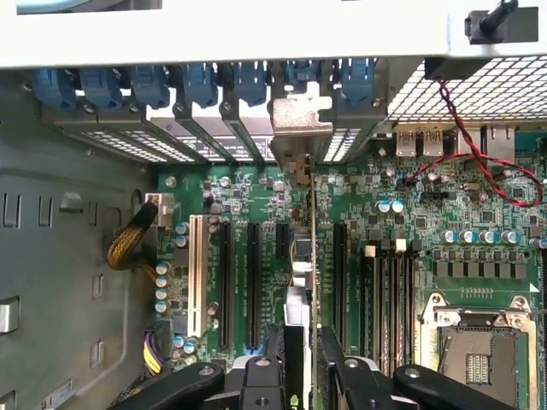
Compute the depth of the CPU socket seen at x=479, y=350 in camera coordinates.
22.9 cm
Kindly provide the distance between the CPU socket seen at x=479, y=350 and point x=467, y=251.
6.8 cm
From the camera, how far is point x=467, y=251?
23.3 cm
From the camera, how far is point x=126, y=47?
10.0 cm
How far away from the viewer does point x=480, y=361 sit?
22.9 cm
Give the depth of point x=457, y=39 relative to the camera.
9.4 cm
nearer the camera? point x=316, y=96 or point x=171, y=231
point x=316, y=96
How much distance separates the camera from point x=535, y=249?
23.1 cm
